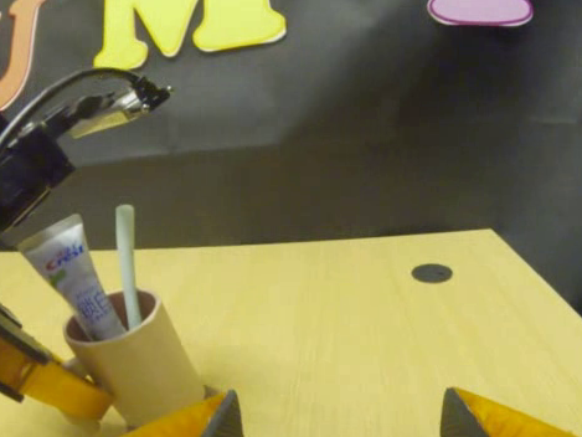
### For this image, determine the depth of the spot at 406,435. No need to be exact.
0.23m.

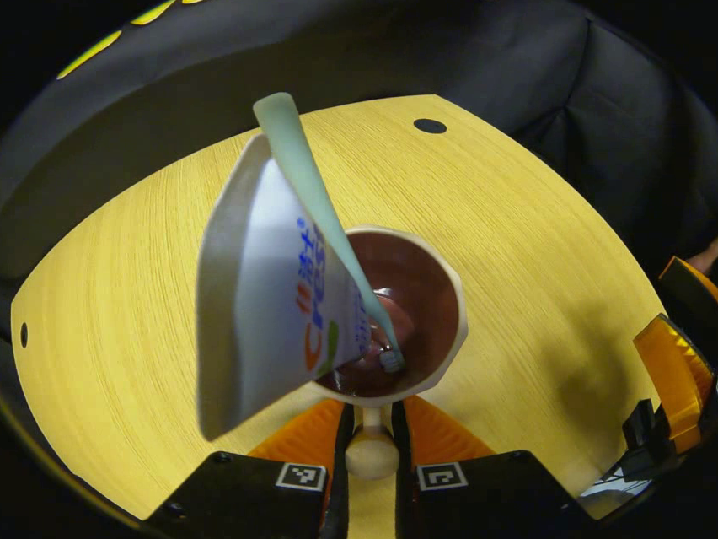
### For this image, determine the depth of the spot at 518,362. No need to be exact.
0.19m.

